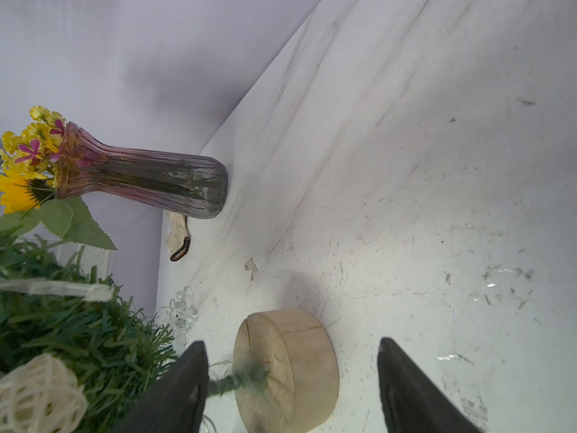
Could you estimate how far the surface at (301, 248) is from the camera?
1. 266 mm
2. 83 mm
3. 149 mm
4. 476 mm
1. 266 mm
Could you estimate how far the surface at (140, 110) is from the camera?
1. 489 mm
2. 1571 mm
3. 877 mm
1. 489 mm
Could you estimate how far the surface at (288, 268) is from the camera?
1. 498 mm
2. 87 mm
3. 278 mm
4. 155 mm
3. 278 mm
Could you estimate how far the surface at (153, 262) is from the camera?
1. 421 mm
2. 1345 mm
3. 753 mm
3. 753 mm
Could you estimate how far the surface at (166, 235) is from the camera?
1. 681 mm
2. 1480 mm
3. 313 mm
1. 681 mm
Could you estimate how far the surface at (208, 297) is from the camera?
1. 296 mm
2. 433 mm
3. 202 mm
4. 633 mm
2. 433 mm
